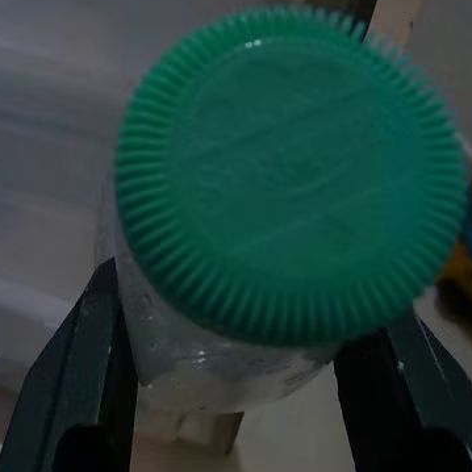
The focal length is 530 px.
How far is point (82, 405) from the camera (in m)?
0.068
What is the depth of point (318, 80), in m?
0.065
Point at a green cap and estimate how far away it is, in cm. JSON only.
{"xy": [293, 170], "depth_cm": 6.3}
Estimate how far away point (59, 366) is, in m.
0.073
